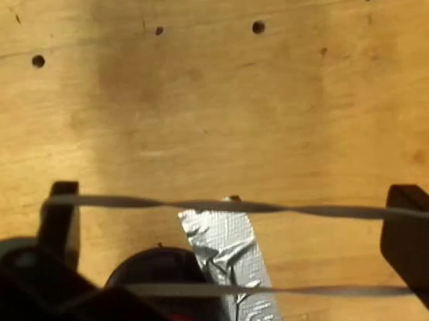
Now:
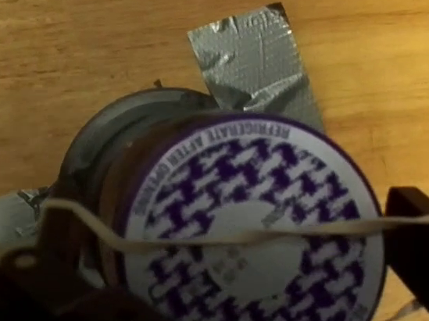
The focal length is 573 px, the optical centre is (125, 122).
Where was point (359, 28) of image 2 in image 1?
[292, 209]
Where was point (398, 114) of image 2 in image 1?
[316, 261]
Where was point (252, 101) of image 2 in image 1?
[219, 255]
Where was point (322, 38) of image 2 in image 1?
[267, 216]
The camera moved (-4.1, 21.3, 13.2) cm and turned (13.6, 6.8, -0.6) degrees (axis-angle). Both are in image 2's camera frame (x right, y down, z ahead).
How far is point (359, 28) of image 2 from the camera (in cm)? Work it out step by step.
Match in image 1: (292, 209)
Lens distortion: small
Without the rotation = (292, 209) rotated by (-13.6, -6.8, 0.6) degrees = (227, 353)
Parallax in y = 353 - 28 = 325 px
Pixels from centre = 353 - 122 = 231 px
Depth = (focal length * move down - pixels from centre * move ahead) / parallax = (573 * 21.3 - 231 * 13.2) / 325 = (12204.9 - 3049.2) / 325 = 9155.7 / 325 = 28.2 cm
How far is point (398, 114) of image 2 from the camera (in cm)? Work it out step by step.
Match in image 1: (316, 261)
Lens distortion: small
Without the rotation = (316, 261) rotated by (-13.6, -6.8, 0.6) degrees = (254, 411)
Parallax in y = 411 - 114 = 297 px
Pixels from centre = 411 - 122 = 289 px
Depth = (focal length * move down - pixels from centre * move ahead) / parallax = (573 * 21.3 - 289 * 13.2) / 297 = (12204.9 - 3814.8) / 297 = 8390.1 / 297 = 28.2 cm
